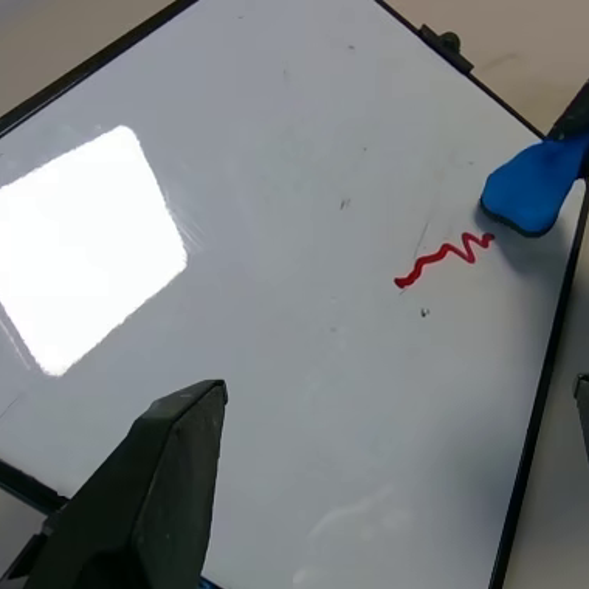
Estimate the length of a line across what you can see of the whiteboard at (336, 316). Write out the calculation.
Actual size ~ 19.8 cm
Edge pixels: (12, 131), (528, 427)
Size in pixels = sqrt((528 - 12)**2 + (427 - 131)**2) = 595 px
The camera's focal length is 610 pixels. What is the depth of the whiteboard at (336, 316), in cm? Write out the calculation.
Depth = focal length * actual size / size in pixels = 610 * 19.8 / 595 = 20.3 cm
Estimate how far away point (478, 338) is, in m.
0.237
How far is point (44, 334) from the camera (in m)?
0.161
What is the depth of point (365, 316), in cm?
21.6
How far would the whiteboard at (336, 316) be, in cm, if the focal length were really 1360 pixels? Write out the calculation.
Depth = focal length * actual size / size in pixels = 1360 * 19.8 / 595 = 45.3 cm
